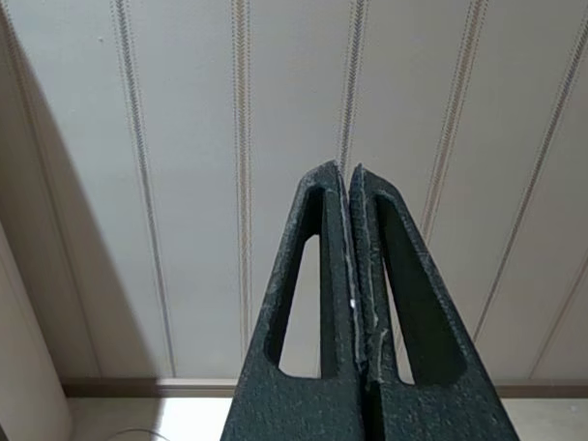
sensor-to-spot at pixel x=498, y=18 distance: 61.8 centimeters
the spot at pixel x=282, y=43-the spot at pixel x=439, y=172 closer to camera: the spot at pixel x=282, y=43
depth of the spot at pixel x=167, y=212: 81.5 centimeters
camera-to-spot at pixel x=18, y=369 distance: 83.8 centimeters
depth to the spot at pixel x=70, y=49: 66.4 centimeters
